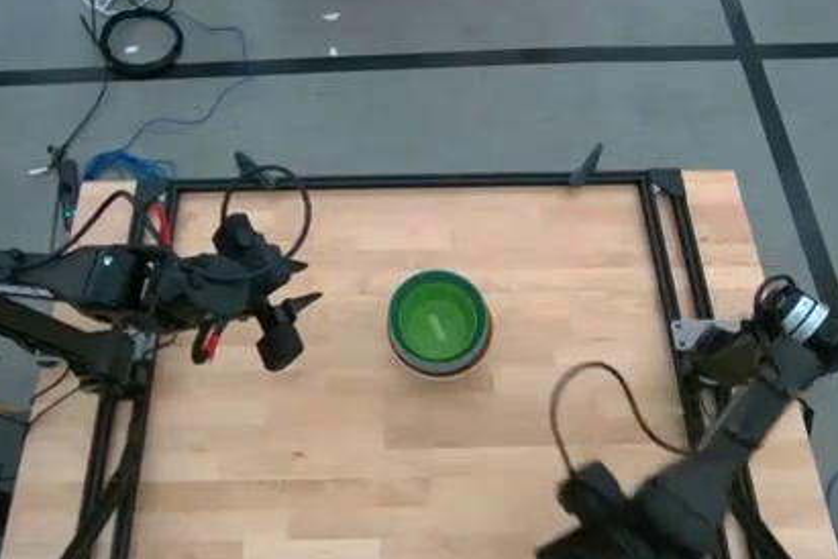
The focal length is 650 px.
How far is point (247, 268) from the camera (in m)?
0.705
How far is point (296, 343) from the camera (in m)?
0.727
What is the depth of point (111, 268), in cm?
64.0
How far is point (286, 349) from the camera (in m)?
0.721
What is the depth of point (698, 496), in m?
0.582
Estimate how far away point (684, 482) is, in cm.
58.7
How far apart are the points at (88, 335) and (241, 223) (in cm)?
30.6
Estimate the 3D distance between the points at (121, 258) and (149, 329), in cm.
8.7
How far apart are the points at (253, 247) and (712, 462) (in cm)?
50.0
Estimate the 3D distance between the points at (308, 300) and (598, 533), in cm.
42.6
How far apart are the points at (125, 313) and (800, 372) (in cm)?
64.1
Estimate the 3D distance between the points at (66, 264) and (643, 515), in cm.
60.4
